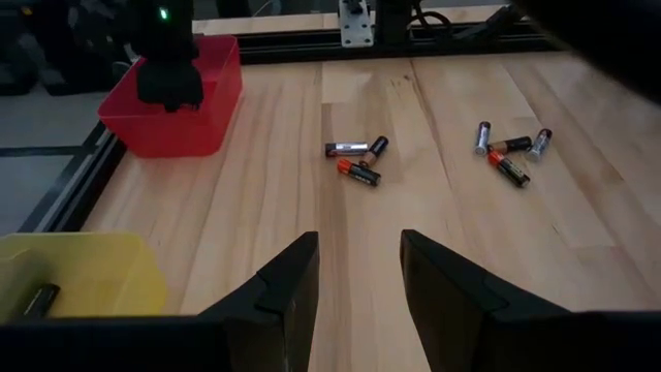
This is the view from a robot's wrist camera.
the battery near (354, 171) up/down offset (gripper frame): 5.0 centimetres down
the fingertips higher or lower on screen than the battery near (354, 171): lower
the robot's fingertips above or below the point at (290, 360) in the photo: above
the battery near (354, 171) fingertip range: 25.7 centimetres
